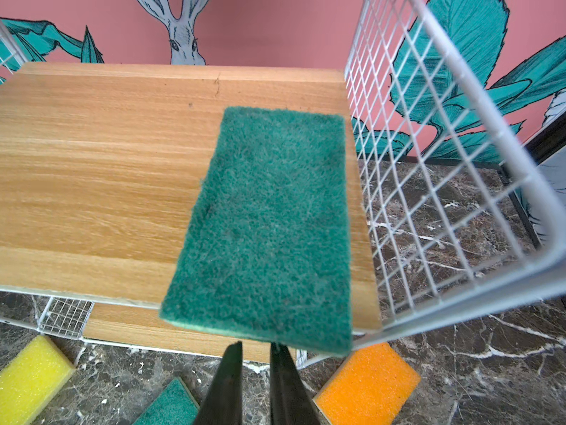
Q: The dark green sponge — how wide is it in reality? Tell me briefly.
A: Something like 68mm.
